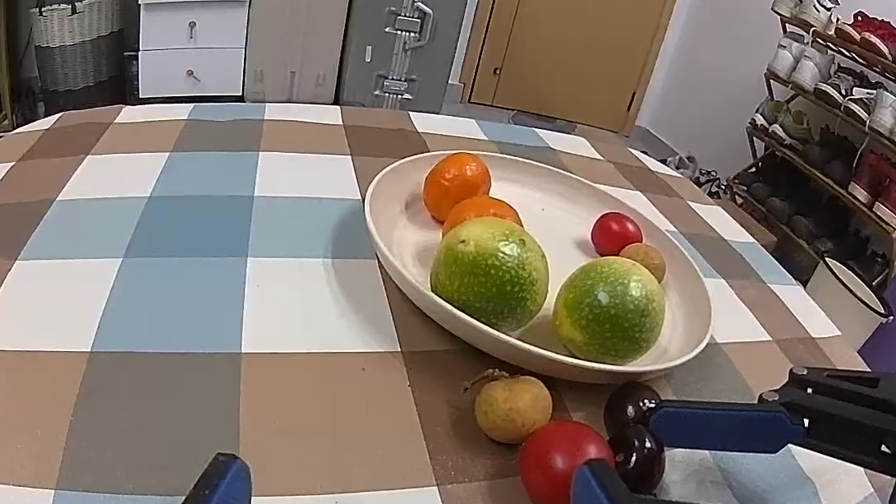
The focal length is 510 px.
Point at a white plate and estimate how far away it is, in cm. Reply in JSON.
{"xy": [390, 221], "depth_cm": 26.5}
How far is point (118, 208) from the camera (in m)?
0.25
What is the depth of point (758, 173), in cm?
139.2
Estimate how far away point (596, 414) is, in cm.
20.3
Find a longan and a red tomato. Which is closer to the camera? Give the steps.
Longan: at (510, 409), depth ~ 16.9 cm
Red tomato: at (561, 464), depth ~ 14.9 cm
Depths: 14.9 < 16.9
Closer: red tomato
